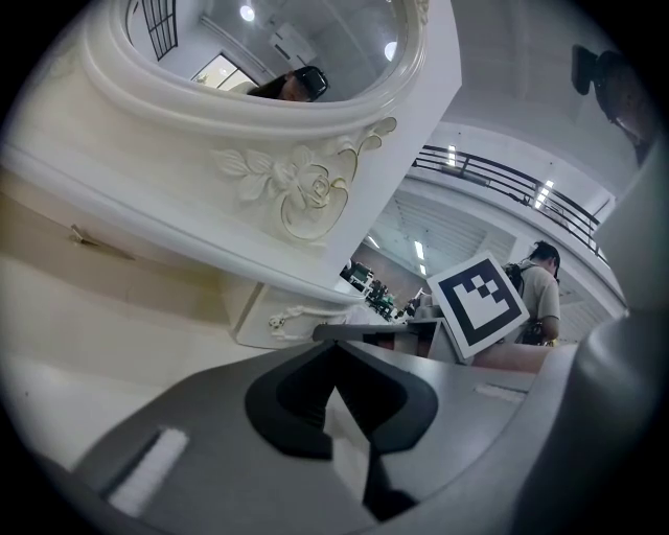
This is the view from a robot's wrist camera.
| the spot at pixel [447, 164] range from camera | 2.14 metres. |
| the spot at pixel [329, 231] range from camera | 0.29 metres. |
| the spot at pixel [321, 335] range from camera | 0.16 metres. |
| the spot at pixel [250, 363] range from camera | 0.07 metres. |
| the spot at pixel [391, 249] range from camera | 4.33 metres. |
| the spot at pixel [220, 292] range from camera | 0.18 metres. |
